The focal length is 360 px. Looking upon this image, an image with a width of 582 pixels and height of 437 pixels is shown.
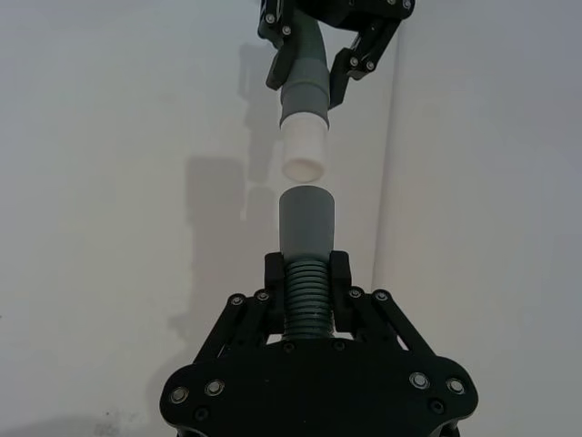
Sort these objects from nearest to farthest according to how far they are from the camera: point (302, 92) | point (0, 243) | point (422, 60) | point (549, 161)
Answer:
1. point (302, 92)
2. point (0, 243)
3. point (549, 161)
4. point (422, 60)

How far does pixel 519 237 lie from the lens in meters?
0.36

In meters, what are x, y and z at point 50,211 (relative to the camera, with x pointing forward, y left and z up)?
(0.245, 0.168, 0.005)

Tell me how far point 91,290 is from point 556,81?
1.591ft

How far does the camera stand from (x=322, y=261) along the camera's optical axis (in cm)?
16.4

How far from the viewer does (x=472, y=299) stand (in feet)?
1.23

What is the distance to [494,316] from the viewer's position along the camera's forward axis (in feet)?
1.16

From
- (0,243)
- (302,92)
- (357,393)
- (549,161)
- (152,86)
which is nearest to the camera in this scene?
(357,393)

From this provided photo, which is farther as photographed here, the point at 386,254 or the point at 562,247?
the point at 386,254

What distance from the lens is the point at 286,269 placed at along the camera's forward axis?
6.52 inches

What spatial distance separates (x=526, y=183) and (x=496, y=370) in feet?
0.63

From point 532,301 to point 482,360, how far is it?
2.89 inches

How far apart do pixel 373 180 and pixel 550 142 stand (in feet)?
0.61

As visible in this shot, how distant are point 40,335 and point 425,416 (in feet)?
0.80

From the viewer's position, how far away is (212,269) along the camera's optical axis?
0.30 m

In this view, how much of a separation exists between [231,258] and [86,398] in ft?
0.47

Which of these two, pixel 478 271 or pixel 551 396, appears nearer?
pixel 551 396

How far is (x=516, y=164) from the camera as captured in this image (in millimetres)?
386

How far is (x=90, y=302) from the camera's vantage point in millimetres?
250

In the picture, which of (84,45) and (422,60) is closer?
(84,45)

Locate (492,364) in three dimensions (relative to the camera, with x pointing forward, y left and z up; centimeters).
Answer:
(33.8, -19.1, -14.0)

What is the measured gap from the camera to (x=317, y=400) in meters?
0.10

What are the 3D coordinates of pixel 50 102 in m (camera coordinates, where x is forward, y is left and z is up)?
(0.255, 0.175, 0.084)
